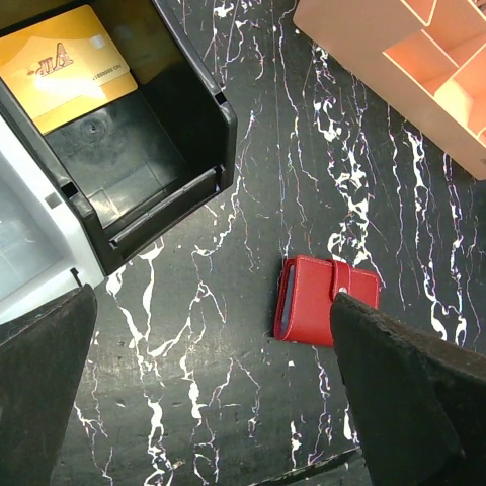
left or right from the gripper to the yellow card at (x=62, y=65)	left
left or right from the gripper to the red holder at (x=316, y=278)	right
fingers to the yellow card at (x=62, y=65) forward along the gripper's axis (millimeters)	190
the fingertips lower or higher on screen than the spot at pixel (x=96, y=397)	higher
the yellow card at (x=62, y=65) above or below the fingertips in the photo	above
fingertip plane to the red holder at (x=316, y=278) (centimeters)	12.3
